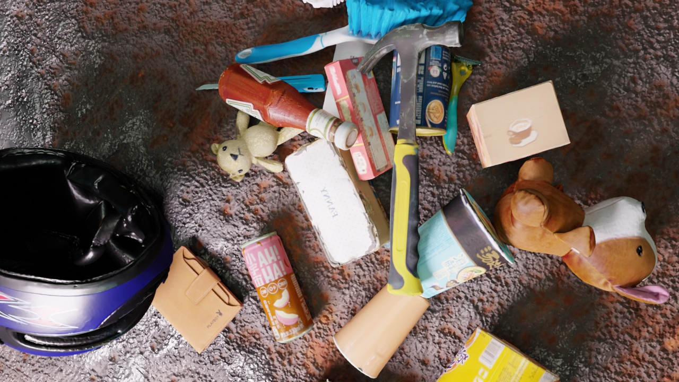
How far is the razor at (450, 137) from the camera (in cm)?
65.0
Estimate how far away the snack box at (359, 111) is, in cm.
63.6
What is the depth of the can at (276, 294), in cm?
68.5
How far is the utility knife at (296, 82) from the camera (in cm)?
70.3
